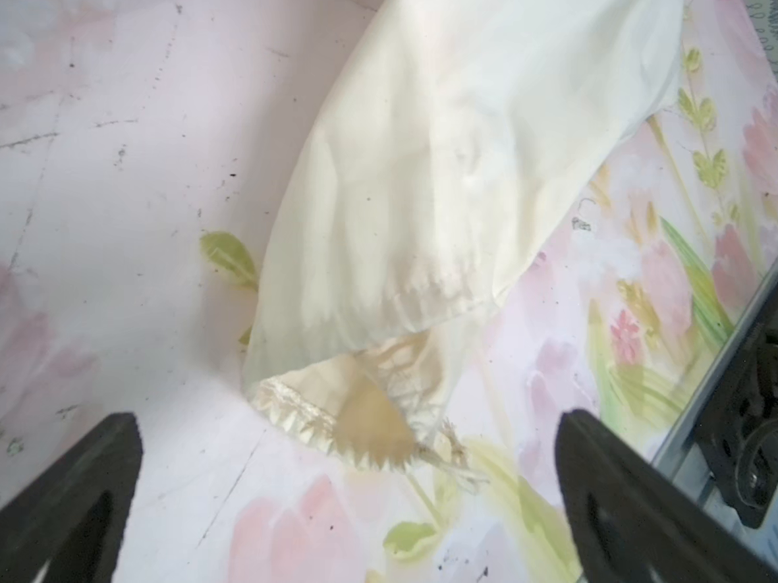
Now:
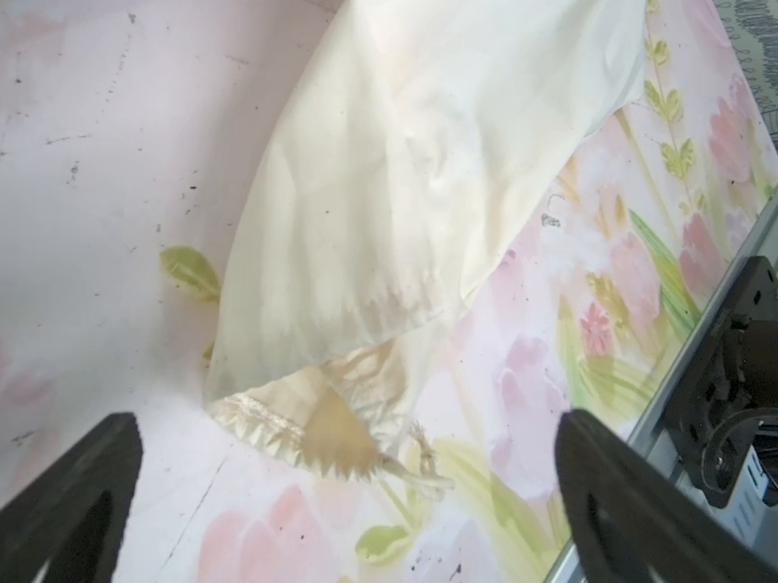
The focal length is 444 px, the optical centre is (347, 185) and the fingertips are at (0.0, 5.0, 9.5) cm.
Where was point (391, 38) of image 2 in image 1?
[432, 33]
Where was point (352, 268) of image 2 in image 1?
[392, 255]
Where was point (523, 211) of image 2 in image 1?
[556, 211]
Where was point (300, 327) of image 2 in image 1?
[340, 312]
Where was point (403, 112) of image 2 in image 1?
[442, 106]
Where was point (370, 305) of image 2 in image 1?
[410, 292]
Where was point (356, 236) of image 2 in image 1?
[396, 224]
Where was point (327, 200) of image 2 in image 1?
[368, 188]
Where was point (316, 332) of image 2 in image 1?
[356, 318]
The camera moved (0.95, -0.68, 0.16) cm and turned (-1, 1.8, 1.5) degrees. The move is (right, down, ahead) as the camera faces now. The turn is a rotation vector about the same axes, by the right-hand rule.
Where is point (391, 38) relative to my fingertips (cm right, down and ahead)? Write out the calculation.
In image 1: (432, 33)
Lens distortion: small
With the camera's turn undone = (432, 33) rotated by (1, -1.8, -1.5) degrees = (414, 23)
Disparity in x = 414 - 391 = 23 px
Pixels from centre = 414 - 347 = 67 px
Depth = (focal length * move right - pixels from centre * move ahead) / disparity = (444 * 0.95 - 67 * 0.16) / 23 = (421.8 - 10.72) / 23 = 411.08 / 23 = 17.9 cm
Right of the camera ~ 1.8 cm
Down from the camera ~ -5.5 cm
From the fingertips = (right, down, depth) - fingertips = (1.8, -5.5, 17.9) - (0.0, 5.0, 9.5) = (1.8, -10.5, 8.4) cm
If I closed now, would that point be between the fingertips? no
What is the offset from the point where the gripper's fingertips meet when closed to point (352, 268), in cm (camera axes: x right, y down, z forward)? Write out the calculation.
In image 1: (392, 255)
Lens distortion: small
With the camera's turn undone = (392, 255) rotated by (1, -1.8, -1.5) degrees = (380, 246)
Disparity in x = 380 - 352 = 28 px
Pixels from centre = 380 - 347 = 33 px
Depth = (focal length * move right - pixels from centre * move ahead) / disparity = (444 * 0.95 - 33 * 0.16) / 28 = (421.8 - 5.28) / 28 = 416.52 / 28 = 14.9 cm
Right of the camera ~ 0.1 cm
Down from the camera ~ 2.6 cm
From the fingertips = (right, down, depth) - fingertips = (0.1, 2.6, 14.9) - (0.0, 5.0, 9.5) = (0.1, -2.4, 5.4) cm
If I closed now, would that point be between the fingertips? no
